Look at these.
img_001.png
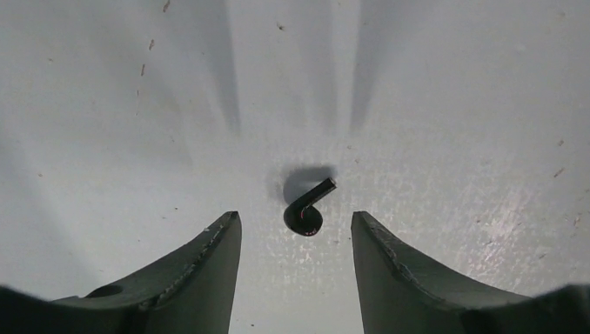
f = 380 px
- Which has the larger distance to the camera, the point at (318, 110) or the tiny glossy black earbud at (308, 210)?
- I think the tiny glossy black earbud at (308, 210).
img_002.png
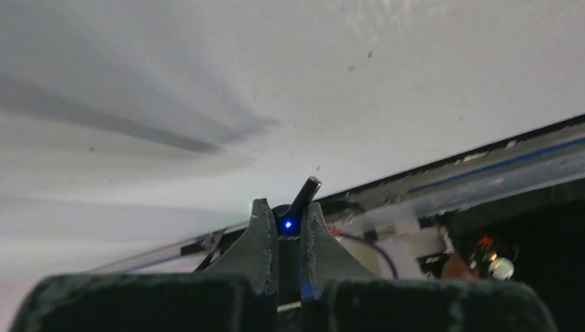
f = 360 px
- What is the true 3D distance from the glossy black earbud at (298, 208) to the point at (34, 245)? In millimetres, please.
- I'd say 212 millimetres.
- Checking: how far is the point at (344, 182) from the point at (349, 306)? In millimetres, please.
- 241 millimetres or so.
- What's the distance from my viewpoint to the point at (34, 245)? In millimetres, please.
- 237 millimetres.
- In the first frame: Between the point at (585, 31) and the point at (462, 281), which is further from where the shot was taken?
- The point at (585, 31) sits farther back.
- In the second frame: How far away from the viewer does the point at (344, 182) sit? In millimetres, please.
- Estimated at 271 millimetres.
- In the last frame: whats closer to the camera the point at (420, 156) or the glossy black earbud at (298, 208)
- The glossy black earbud at (298, 208) is in front.
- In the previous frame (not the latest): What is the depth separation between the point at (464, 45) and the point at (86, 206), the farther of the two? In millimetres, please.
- The point at (86, 206) is 52 millimetres farther back.
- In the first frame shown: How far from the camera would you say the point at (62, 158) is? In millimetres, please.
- Estimated at 168 millimetres.
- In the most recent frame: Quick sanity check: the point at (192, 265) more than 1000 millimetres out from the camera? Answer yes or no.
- No.
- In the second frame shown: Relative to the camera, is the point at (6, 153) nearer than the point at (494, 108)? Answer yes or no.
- Yes.
